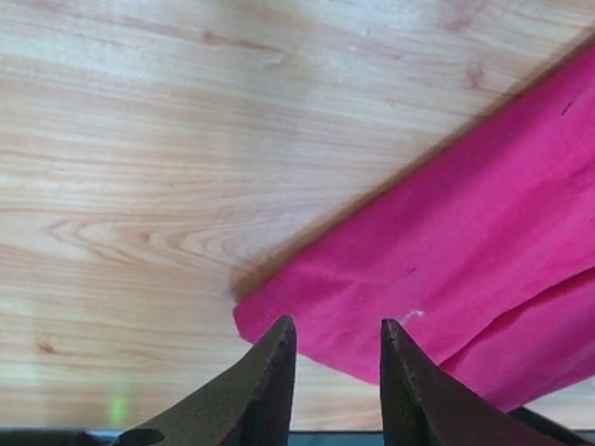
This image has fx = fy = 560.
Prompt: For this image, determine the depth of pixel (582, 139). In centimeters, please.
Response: Around 17.6 cm.

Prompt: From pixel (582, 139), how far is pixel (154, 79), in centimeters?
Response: About 13.3 cm.

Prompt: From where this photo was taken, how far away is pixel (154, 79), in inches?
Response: I'd say 6.2 in.

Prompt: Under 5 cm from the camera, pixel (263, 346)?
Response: no

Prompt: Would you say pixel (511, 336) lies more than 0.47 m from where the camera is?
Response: no

